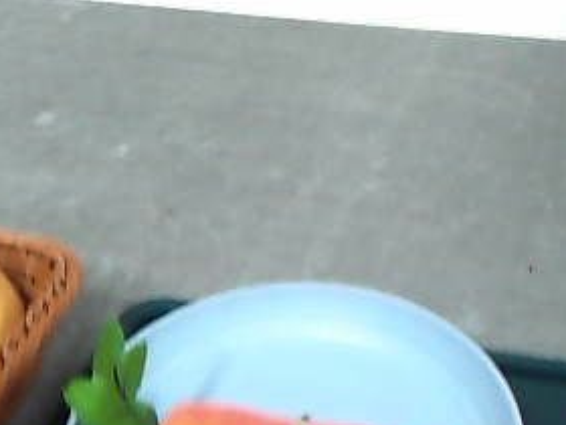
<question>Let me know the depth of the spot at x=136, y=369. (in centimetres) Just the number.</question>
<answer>38.8</answer>
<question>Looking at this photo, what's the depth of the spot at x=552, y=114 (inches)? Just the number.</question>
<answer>25.2</answer>
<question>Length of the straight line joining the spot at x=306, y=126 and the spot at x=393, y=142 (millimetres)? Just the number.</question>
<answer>65</answer>
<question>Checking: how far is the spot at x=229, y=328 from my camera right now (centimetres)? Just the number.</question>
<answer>45.5</answer>
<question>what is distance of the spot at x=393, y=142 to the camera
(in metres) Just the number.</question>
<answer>0.627</answer>
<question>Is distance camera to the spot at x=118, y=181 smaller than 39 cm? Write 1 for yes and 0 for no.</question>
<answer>0</answer>
